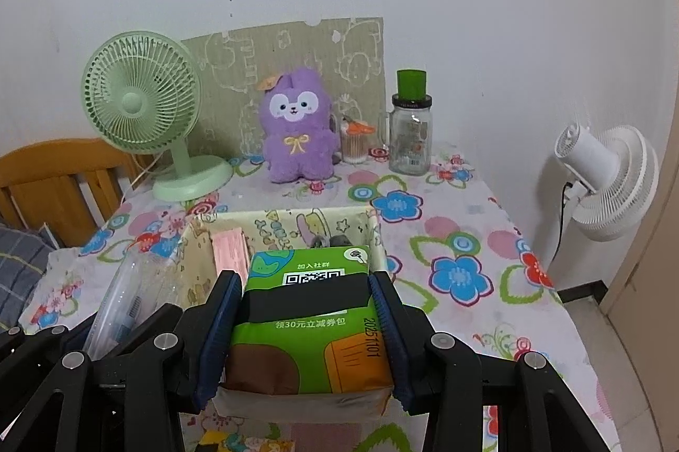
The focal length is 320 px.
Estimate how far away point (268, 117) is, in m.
0.595
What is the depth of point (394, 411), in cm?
22.6
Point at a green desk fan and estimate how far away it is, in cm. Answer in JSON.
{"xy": [144, 101], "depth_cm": 44.2}
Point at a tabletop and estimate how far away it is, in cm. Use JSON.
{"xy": [463, 205], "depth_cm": 47.2}
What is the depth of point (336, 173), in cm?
60.7
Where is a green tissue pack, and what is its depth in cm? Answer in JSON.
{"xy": [306, 309], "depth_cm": 10.4}
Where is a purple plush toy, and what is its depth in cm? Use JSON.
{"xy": [298, 132], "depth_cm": 56.9}
